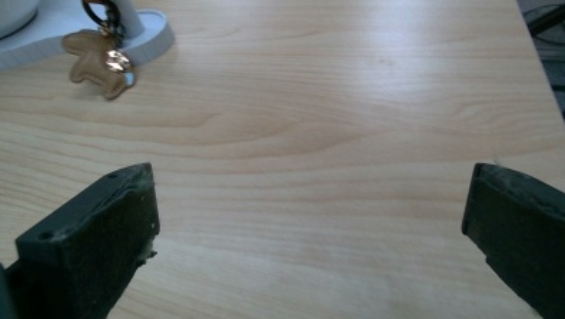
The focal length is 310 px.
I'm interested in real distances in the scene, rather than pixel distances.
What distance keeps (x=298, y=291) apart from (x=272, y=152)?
0.249 feet

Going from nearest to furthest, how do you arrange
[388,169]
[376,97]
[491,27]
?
[388,169]
[376,97]
[491,27]

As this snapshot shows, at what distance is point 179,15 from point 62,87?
117 millimetres

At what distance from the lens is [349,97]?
0.644 feet

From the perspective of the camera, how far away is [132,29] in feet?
0.789

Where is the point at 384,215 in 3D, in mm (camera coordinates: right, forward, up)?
(49, 149, -27)

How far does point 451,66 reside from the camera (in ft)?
0.669

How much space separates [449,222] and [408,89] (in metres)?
0.091

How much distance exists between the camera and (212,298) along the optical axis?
13.5 cm

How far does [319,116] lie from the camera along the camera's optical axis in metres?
0.190

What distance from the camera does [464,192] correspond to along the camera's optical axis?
15.1 cm

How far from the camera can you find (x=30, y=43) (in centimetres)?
25.5

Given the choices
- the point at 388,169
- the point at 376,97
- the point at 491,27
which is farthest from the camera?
the point at 491,27

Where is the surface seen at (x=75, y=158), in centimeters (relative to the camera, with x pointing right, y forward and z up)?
(-12.9, 19.2, 0.1)

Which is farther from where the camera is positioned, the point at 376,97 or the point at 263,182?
the point at 376,97

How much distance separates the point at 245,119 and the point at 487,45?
0.175 meters

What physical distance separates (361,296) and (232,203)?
0.075m

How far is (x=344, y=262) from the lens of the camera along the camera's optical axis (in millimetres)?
138

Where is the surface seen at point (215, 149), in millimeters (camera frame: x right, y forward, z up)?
(-40, 184, 6)

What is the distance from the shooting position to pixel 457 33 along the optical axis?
0.733 ft

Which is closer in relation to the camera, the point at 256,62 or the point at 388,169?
the point at 388,169

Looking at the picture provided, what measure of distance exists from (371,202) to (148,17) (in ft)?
0.775

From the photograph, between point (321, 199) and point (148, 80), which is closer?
point (321, 199)
